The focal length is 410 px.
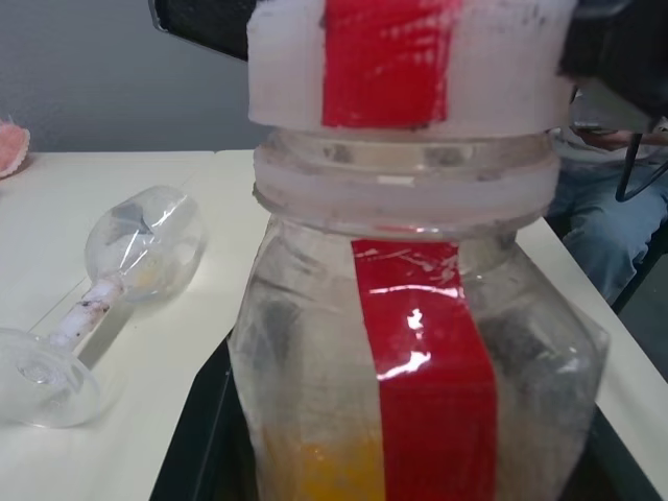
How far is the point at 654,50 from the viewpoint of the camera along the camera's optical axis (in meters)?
0.092

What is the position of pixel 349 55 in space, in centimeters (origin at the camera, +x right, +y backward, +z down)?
(0.3, -6.3, -3.1)

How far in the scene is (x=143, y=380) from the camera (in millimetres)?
240

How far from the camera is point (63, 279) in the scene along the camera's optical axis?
333 mm

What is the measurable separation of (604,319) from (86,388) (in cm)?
33.0

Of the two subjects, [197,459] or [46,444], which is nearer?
[197,459]

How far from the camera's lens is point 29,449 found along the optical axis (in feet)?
0.662

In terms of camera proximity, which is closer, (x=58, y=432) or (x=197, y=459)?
(x=197, y=459)

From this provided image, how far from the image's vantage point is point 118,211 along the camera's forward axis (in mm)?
286

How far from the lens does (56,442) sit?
20.5 cm

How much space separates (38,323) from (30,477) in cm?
13.1

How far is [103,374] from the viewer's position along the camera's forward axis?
0.801 feet

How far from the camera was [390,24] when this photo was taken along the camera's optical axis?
0.060 m

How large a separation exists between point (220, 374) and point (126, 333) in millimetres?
241

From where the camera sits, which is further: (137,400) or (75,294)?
(75,294)

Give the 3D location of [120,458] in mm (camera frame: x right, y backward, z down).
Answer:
(-103, -197, 100)

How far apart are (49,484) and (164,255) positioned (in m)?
0.150
